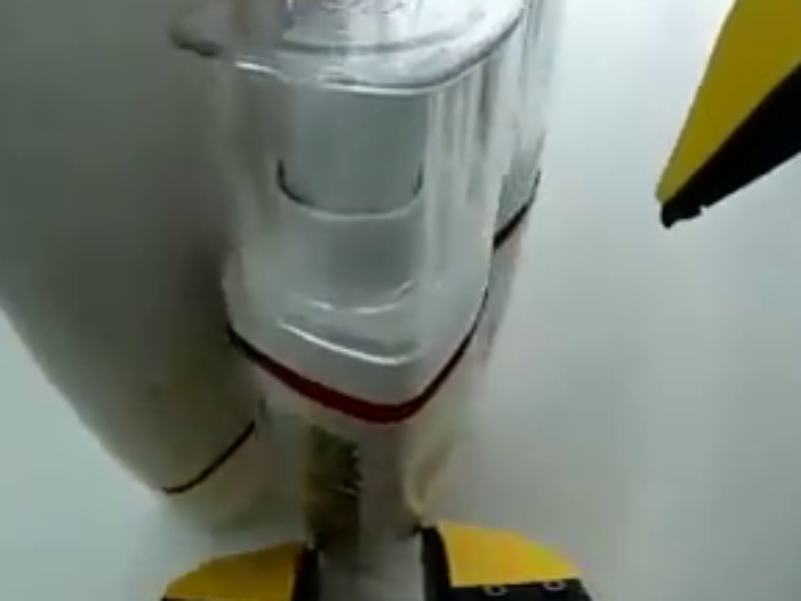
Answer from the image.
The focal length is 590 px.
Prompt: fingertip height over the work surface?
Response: around 1.6 cm

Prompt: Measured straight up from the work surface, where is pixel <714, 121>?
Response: around 9.8 cm

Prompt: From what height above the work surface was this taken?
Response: around 13.9 cm

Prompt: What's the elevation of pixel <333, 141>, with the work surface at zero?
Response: around 11.1 cm

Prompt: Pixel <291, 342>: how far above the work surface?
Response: around 9.0 cm

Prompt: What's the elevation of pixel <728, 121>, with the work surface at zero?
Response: around 9.9 cm

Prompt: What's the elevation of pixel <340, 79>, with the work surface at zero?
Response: around 11.7 cm

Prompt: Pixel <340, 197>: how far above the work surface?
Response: around 10.6 cm

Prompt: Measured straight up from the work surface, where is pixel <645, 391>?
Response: around 0.0 cm

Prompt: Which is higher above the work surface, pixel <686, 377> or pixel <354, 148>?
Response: pixel <354, 148>

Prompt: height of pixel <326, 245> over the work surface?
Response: around 10.1 cm

